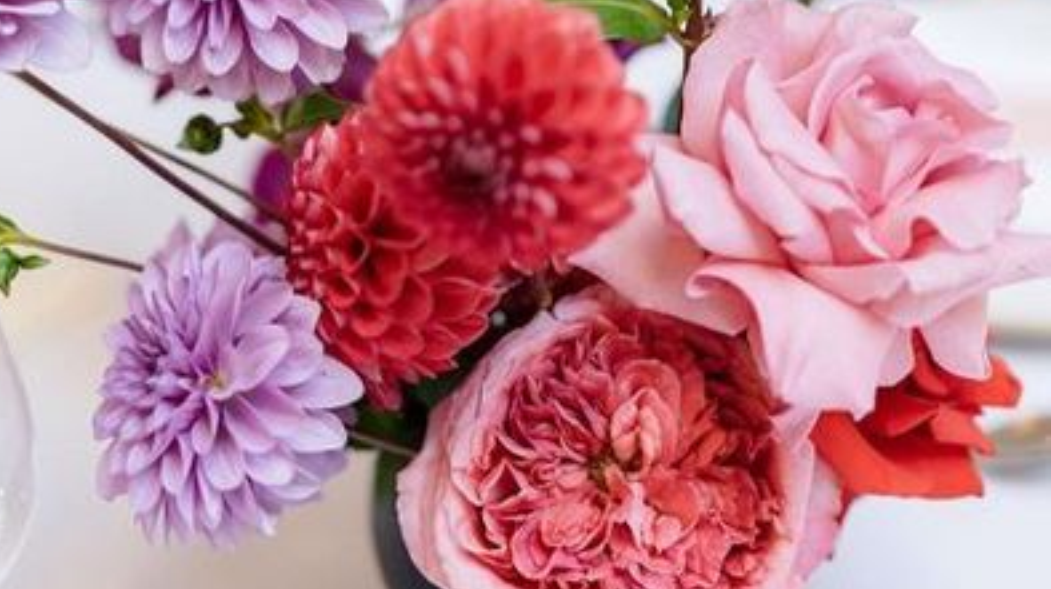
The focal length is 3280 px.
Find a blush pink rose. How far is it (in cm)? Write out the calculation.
Location: (617, 497)
Edges: (409, 465), (830, 534)
Span in the image = √((830 − 409)² + (534 − 465)²) = 427 px
Real span ≈ 10.6 cm
Depth = focal length × real span / span in the image = 3280 × 10.6 / 427 = 81.4 cm
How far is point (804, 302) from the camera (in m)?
0.769
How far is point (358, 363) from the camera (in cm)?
80.5
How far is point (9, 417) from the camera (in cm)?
84.1
